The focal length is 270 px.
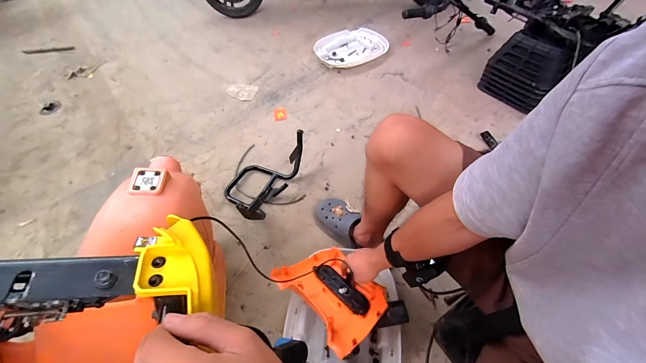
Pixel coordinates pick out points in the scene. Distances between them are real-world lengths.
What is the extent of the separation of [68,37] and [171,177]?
179.2 cm

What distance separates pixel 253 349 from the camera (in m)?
0.20

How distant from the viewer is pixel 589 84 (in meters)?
0.19

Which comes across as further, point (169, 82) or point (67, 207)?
point (169, 82)

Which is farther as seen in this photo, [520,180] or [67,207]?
[67,207]

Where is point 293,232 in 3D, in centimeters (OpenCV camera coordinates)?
(-8.9, 15.6, 84.0)

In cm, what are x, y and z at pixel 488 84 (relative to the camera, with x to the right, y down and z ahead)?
(69.4, -40.7, 115.1)

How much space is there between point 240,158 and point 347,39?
2.897 ft

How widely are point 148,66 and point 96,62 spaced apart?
30.4 centimetres

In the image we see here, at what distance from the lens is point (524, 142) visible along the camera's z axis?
0.25m

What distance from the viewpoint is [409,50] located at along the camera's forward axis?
139.0cm

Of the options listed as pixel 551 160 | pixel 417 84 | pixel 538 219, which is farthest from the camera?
pixel 417 84

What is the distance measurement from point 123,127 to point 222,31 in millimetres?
781

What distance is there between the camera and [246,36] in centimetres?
150.5

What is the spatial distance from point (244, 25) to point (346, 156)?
44.38 inches

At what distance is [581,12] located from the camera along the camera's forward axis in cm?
92.6

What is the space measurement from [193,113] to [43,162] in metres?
0.57

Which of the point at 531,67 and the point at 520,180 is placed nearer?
the point at 520,180

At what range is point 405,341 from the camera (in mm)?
673

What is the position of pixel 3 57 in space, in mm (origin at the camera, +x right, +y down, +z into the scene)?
(-1777, -691, 1529)

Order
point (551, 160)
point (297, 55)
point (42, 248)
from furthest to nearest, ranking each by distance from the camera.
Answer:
point (297, 55) → point (42, 248) → point (551, 160)

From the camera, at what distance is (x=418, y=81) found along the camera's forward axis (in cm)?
124.4

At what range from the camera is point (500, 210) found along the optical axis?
286mm
